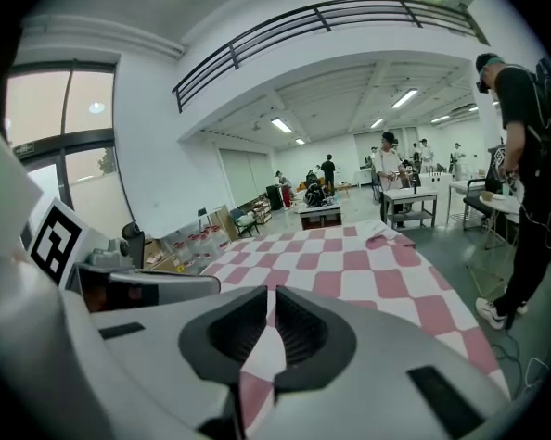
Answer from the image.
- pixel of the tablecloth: <350, 266>
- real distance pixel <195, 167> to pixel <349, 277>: 11.2 feet
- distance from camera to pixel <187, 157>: 8.4 feet
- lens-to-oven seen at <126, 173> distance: Oven not visible
